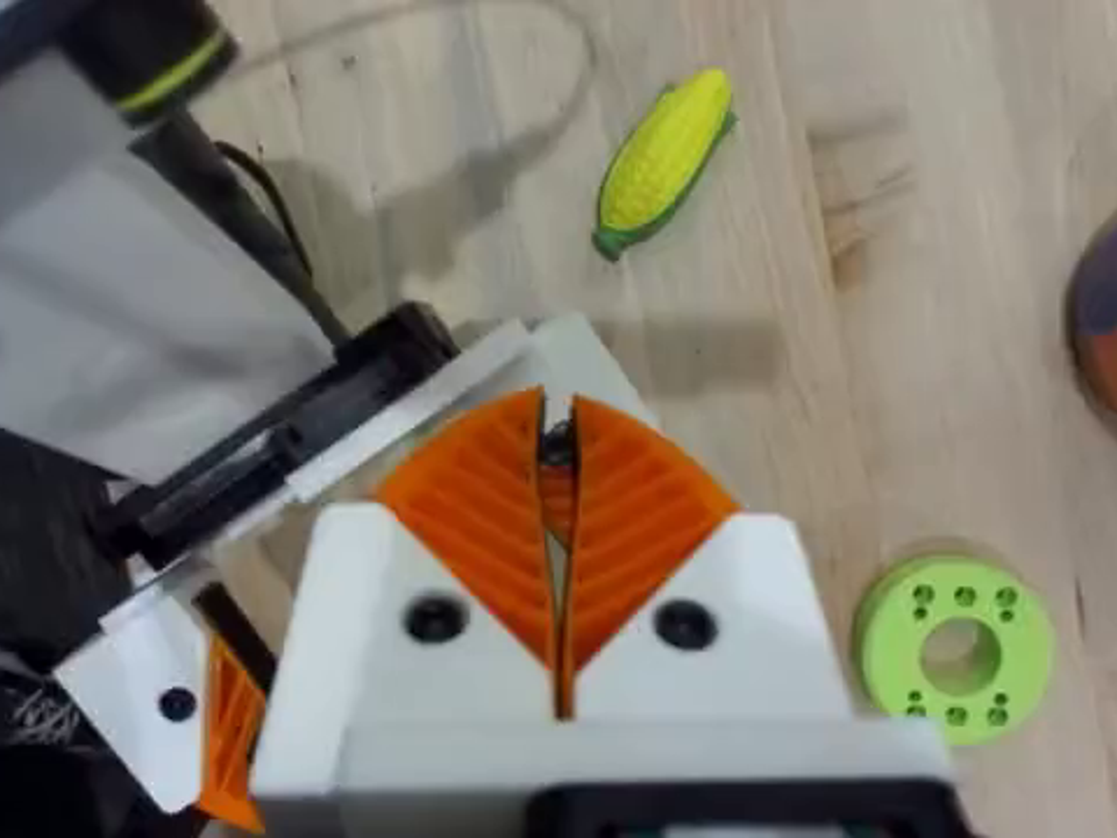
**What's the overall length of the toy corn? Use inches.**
Roughly 3.7 in.

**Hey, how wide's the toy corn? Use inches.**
Roughly 1.4 in.

